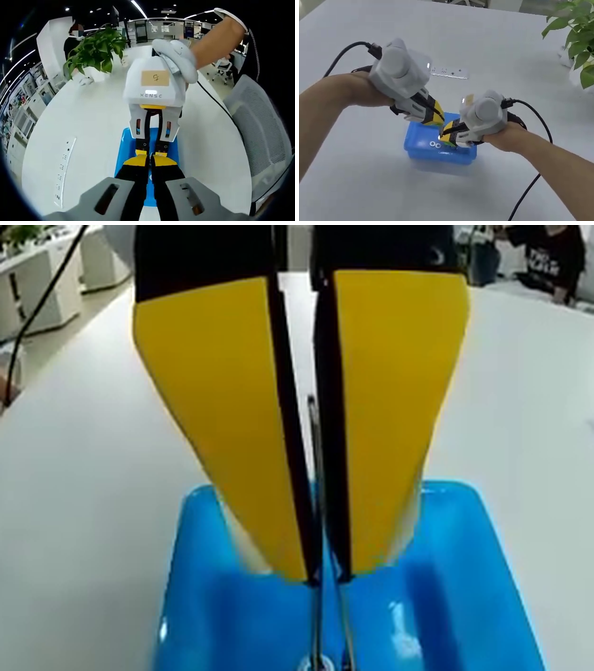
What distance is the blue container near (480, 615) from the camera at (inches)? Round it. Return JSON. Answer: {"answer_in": 6}
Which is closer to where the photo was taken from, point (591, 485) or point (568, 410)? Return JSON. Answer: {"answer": "point (591, 485)"}
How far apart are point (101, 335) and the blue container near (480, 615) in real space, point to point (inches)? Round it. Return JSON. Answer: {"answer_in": 20}
